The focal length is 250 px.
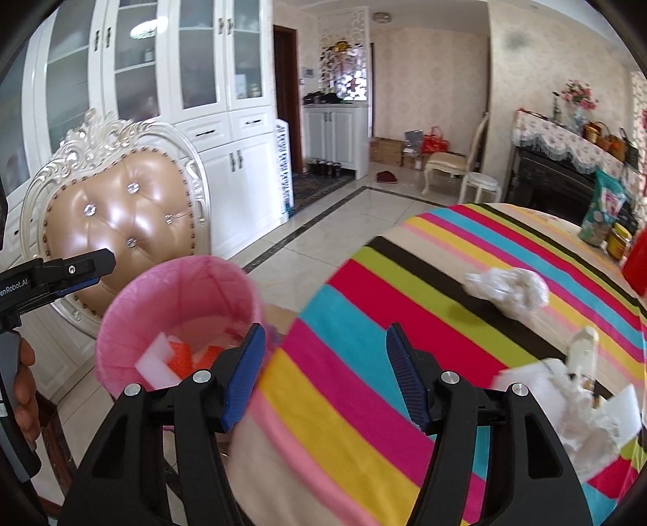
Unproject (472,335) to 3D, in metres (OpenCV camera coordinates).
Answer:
(0.182, 0.084, 0.264)

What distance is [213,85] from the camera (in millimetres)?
1066

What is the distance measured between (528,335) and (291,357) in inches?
12.41

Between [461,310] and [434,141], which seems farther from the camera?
[434,141]

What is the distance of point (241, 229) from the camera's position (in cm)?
173.2

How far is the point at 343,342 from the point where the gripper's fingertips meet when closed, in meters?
0.150

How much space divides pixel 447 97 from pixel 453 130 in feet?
1.741

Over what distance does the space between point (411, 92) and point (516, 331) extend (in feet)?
13.463

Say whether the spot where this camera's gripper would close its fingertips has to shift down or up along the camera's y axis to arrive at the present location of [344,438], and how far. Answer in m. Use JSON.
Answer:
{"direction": "down", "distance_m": 0.114}

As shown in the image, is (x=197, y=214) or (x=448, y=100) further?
(x=448, y=100)

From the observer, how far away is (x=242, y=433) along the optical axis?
18.6cm

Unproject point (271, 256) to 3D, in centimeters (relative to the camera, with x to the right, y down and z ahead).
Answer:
(-38.7, -7.6, 175.1)

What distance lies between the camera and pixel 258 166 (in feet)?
5.421

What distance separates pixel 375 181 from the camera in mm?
3006

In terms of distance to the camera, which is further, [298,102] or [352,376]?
[298,102]

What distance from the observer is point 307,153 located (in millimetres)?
3204

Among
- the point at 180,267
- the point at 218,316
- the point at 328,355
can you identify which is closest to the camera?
the point at 328,355

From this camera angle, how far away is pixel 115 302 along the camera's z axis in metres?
0.258

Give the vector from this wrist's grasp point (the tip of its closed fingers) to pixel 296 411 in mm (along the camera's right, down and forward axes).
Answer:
(-29, 98, 76)

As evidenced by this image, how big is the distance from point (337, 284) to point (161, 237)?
0.454 meters

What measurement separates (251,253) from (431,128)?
3.337m

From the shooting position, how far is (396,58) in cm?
278.6

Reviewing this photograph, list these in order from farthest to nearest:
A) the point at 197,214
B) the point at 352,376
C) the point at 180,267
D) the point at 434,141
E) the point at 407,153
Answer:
the point at 407,153
the point at 434,141
the point at 197,214
the point at 180,267
the point at 352,376

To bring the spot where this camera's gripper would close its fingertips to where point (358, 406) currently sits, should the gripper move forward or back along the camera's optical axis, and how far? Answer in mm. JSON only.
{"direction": "forward", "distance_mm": 79}

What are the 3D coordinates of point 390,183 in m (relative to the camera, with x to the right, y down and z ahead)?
(0.808, -1.063, 2.958)

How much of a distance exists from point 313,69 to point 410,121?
5.698 feet

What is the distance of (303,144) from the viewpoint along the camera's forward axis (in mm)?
3129
